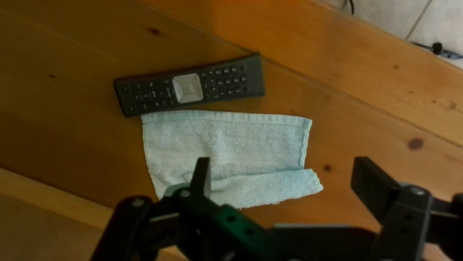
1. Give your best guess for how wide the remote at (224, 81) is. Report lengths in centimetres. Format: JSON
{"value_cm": 4.6}
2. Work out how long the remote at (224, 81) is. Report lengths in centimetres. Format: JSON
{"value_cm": 18.8}
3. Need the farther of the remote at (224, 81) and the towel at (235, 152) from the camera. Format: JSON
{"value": "towel"}
